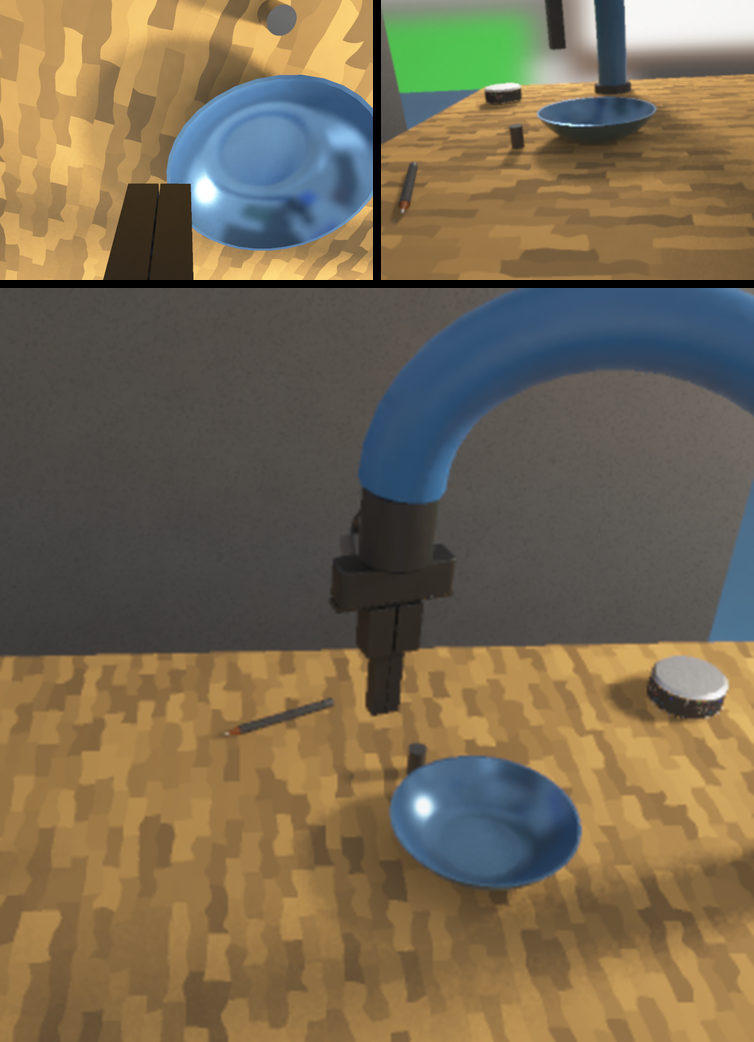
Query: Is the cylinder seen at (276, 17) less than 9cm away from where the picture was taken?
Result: no
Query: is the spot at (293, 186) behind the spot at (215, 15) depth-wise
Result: yes
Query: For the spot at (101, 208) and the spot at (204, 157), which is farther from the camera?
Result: Probably the spot at (101, 208).
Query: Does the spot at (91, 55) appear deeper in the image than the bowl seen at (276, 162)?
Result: no
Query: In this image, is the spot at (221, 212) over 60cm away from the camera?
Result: no
